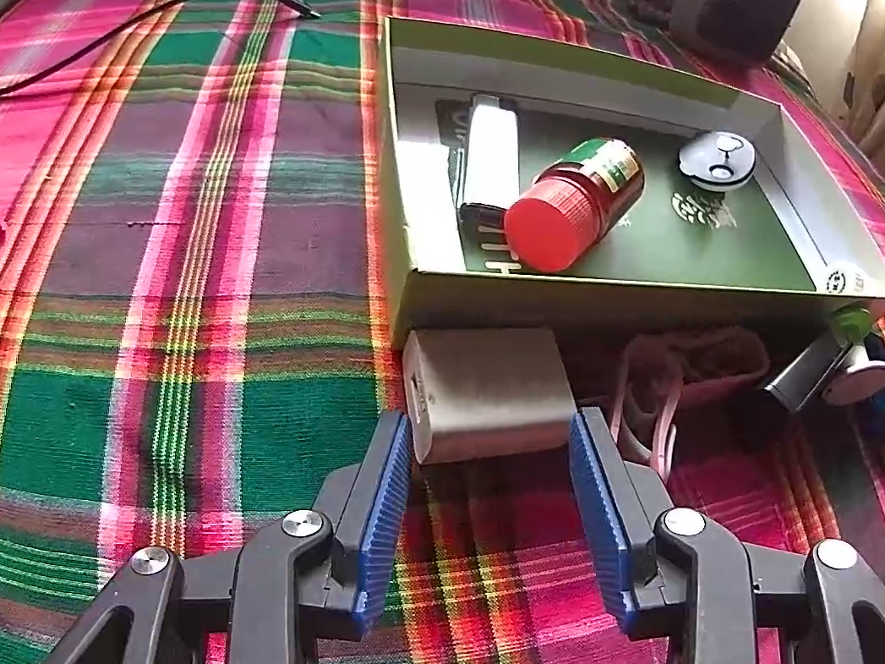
Input: Centring the green box at pixel (614, 297) horizontally in the frame: does it need to travel right or left?
Output: left
Input: Can you tell me if the red-capped bottle is too wide for a gripper that opens to 5.2 cm? True or false?
Output: false
Input: Determine whether the grey power bank is down or up from the red-capped bottle in the image.
Output: down
